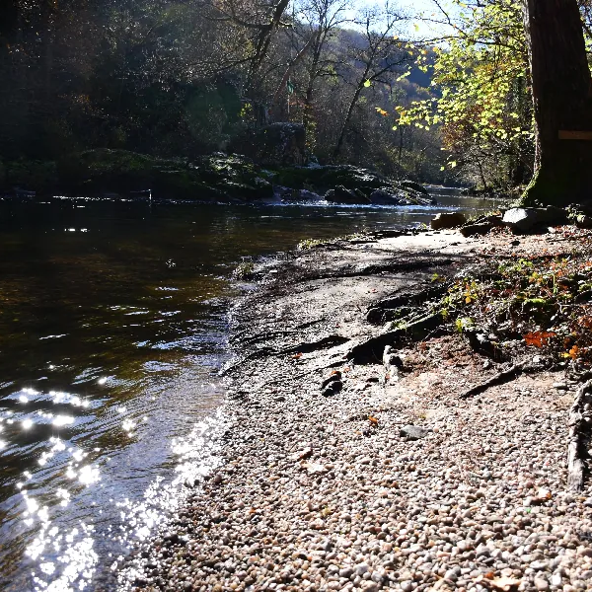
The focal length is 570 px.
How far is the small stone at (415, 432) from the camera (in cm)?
400.8
